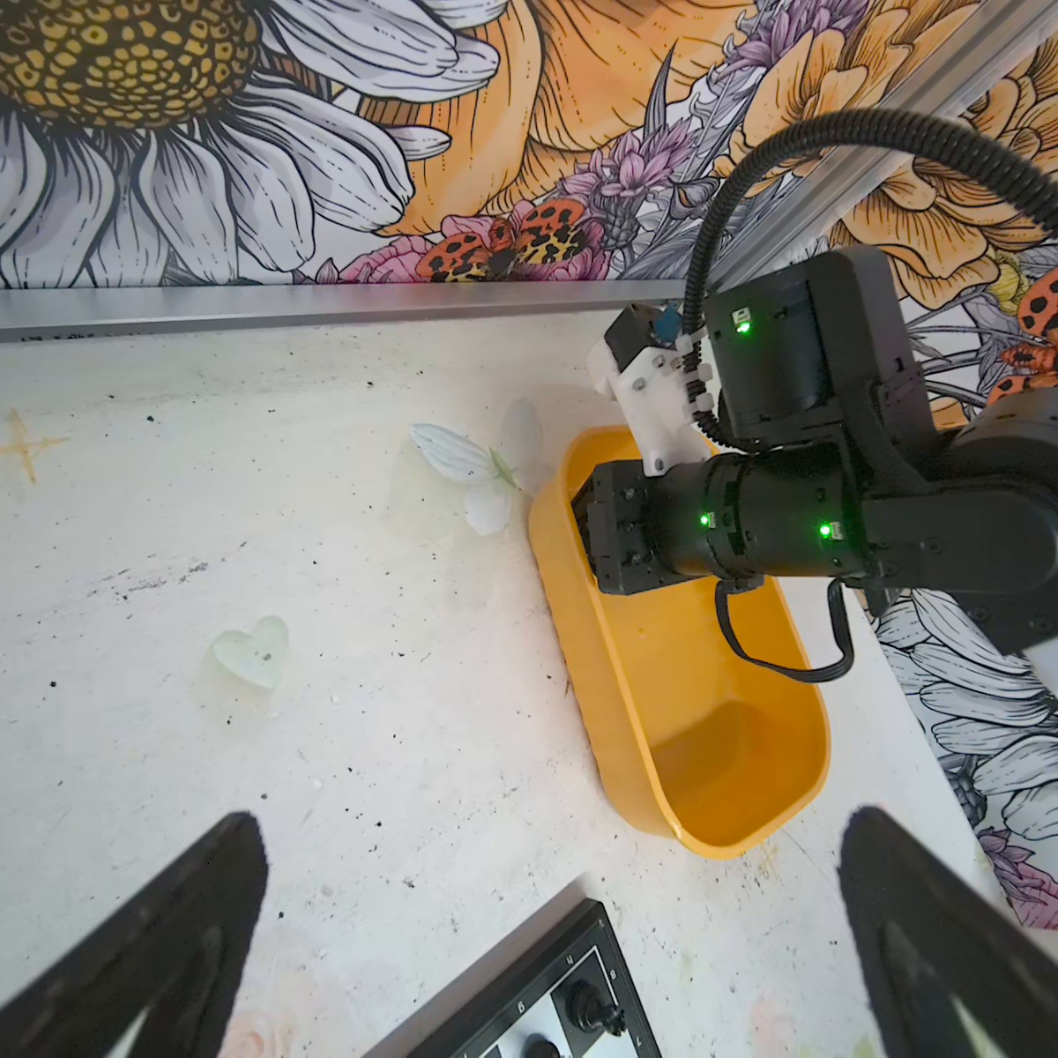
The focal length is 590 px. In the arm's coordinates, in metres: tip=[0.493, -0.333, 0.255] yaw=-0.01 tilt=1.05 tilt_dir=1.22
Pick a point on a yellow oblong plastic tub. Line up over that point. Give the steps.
Yellow oblong plastic tub: at (711, 736)
Spot straight below the gripper: (289, 856)
Offset right in the image ≈ 0.269 m
Offset up in the image ≈ 0.067 m
Image right, in the arm's axes = (cos(yaw), sin(yaw)) = (cos(-0.01), sin(-0.01)) = (1.000, -0.010)
Image up, in the arm's axes = (-sin(yaw), cos(yaw)) = (0.010, 1.000)
Move = offset right × image right + offset up × image up = 0.269 × (1.000, -0.010) + 0.067 × (0.010, 1.000) = (0.270, 0.064) m
Goal = tip + move = (0.493, -0.333) + (0.270, 0.064) = (0.763, -0.269) m
Length of the move = √(0.270² + 0.064²) = 0.277 m
Lined up before the move (within 0.02 m)? 0.277 ≥ 0.02, so no
